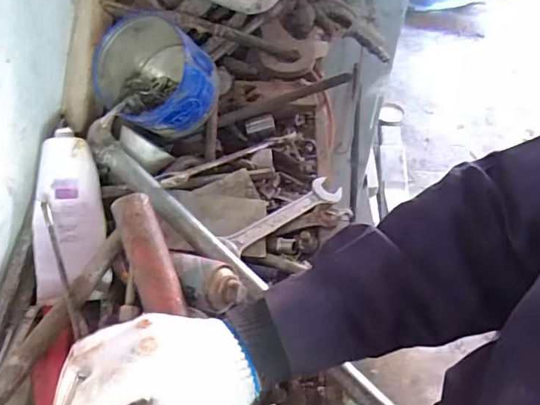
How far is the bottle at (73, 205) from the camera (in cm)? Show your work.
Endpoints: (56, 129), (62, 296)
Actual size ≈ 18.6 cm
Size in the image = sqrt((62 - 56)^2 + (296 - 129)^2) = 167 px
Focal length ≈ 490 px
Depth = focal length * actual size / size in the image = 490 * 18.6 / 167 = 54.6 cm
